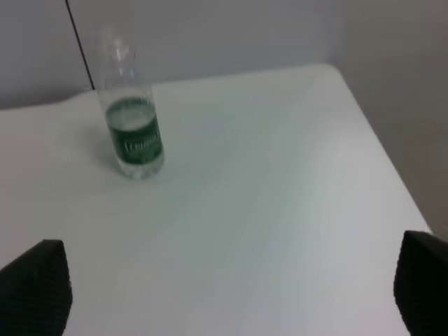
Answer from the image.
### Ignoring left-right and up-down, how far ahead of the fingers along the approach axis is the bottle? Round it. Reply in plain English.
The forward offset of the bottle from the gripper's fingertips along the approach axis is 36 cm.

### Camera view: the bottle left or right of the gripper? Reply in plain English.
The bottle lies to the gripper's left.

